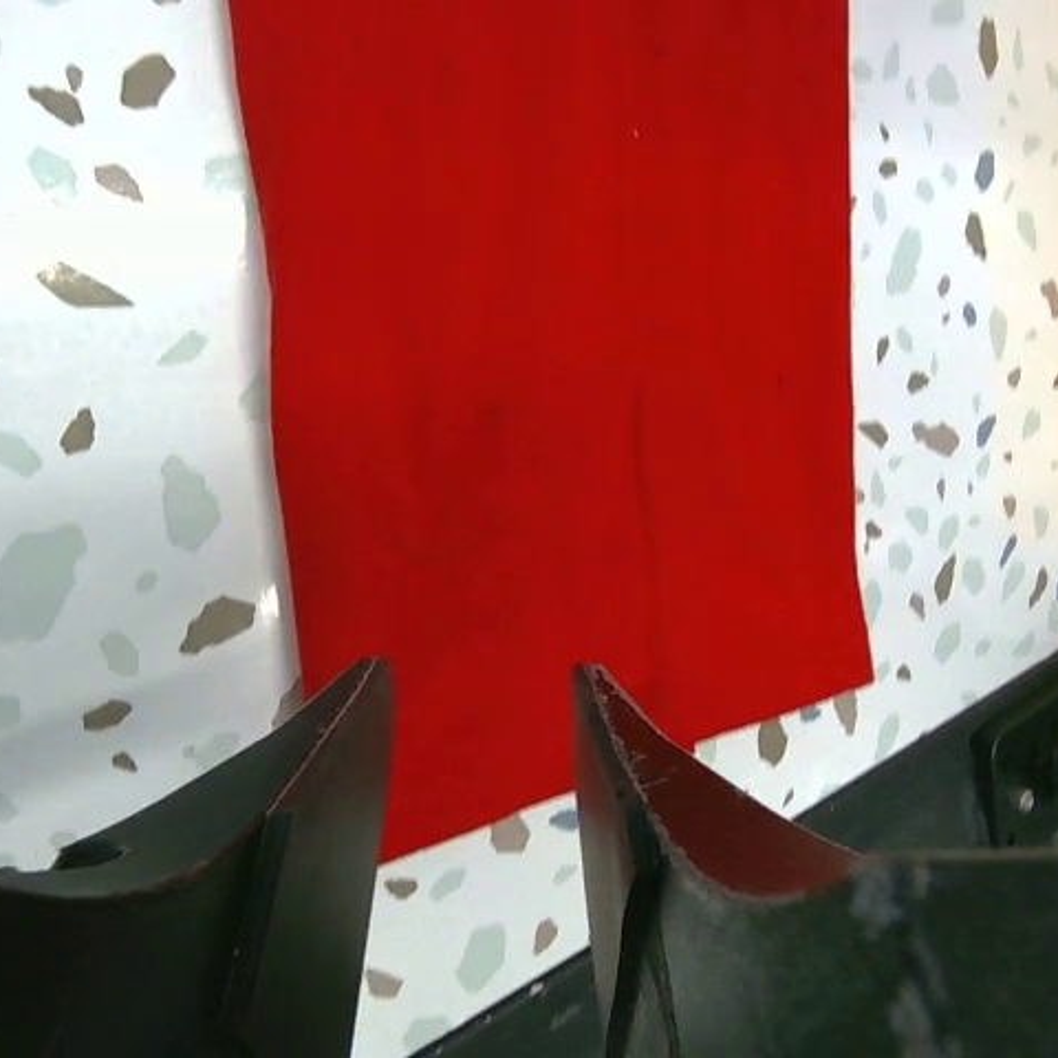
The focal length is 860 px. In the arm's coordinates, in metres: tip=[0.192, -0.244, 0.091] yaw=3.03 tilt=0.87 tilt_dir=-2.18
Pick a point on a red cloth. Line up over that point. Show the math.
Red cloth: pixel (560, 230)
Spot straight below the gripper: (337, 603)
Error right in the image ≈ 0.065 m
Error up in the image ≈ 0.099 m
Image right, in the arm's axes = (cos(yaw), sin(yaw)) = (cos(3.03), sin(3.03)) = (-0.994, 0.111)
Image up, in the arm's axes = (-sin(yaw), cos(yaw)) = (-0.111, -0.994)
Move = error right × image right + error up × image up = 0.065 × (-0.994, 0.111) + 0.099 × (-0.111, -0.994) = (-0.076, -0.091) m
New position = tip + move = (0.192, -0.244) + (-0.076, -0.091) = (0.116, -0.335) m
Distance to move = √((-0.076)² + (-0.091)²) = 0.119 m
Lined up before moving (within 0.02 m)? 0.119 ≥ 0.02, so no
